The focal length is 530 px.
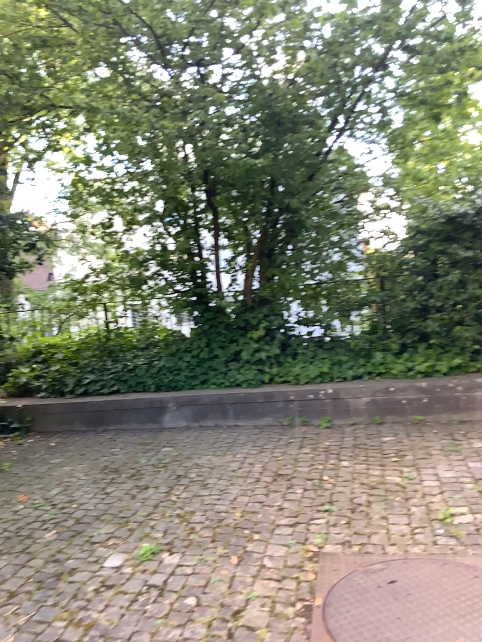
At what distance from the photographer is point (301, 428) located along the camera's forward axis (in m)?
4.70

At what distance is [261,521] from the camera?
298 cm

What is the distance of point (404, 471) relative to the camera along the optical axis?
3514mm

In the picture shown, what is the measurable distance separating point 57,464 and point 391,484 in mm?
2544

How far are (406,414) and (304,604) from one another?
267 centimetres

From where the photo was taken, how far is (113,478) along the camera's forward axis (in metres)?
3.79

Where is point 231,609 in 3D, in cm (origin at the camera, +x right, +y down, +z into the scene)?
(-4, 122, 218)

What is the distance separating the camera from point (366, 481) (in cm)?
342

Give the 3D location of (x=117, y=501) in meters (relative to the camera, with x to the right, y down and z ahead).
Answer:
(-0.78, 1.20, 3.38)

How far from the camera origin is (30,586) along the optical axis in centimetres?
242

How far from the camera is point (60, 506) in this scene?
3340 millimetres

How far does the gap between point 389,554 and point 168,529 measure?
46.8 inches

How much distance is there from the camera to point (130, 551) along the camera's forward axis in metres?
2.71

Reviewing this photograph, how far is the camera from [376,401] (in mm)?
4734

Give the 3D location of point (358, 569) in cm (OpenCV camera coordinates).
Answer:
(54, 117, 242)

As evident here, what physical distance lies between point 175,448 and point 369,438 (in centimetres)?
157
